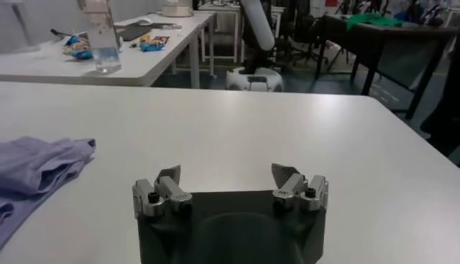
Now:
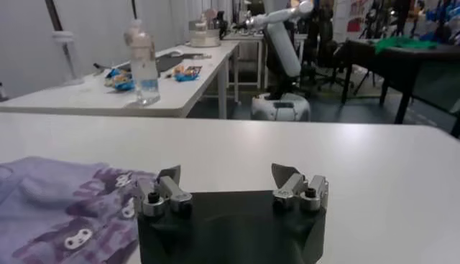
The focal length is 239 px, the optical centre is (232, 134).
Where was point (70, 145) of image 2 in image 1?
[22, 111]
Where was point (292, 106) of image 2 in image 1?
[265, 80]
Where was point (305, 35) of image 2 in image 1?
[282, 8]
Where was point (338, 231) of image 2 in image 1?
[266, 182]
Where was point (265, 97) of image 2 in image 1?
[239, 71]
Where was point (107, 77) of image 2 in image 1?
[66, 45]
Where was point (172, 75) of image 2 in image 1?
[137, 45]
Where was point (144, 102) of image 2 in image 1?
[104, 71]
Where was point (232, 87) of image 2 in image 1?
[208, 61]
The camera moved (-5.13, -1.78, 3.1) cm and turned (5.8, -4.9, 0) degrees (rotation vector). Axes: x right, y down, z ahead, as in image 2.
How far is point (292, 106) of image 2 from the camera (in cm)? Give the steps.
Same point in image 1: (265, 80)
Lens distortion: small
Without the rotation = (265, 80) rotated by (-5.8, 4.9, 0) degrees = (285, 104)
Parallax in x = 285 - 292 = -7 px, too small to triangulate
Depth by eye: about 220.8 cm
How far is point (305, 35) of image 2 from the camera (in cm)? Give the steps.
Same point in image 1: (282, 8)
Lens distortion: small
Without the rotation = (282, 8) rotated by (-5.8, 4.9, 0) degrees = (301, 35)
Parallax in x = 301 - 305 = -4 px, too small to triangulate
Depth by eye: about 355.2 cm
